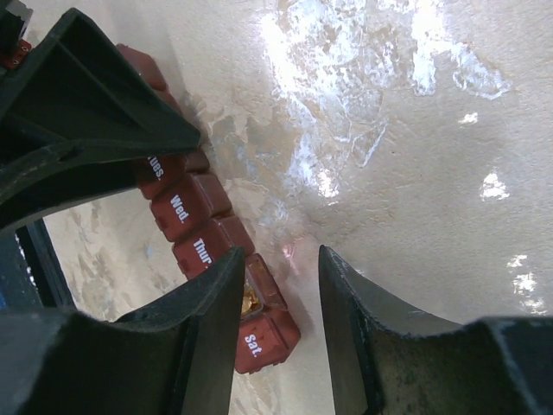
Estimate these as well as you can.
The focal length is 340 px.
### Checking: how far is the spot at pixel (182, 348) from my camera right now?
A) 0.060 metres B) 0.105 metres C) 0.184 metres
A

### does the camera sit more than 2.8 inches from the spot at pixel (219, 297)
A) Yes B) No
A

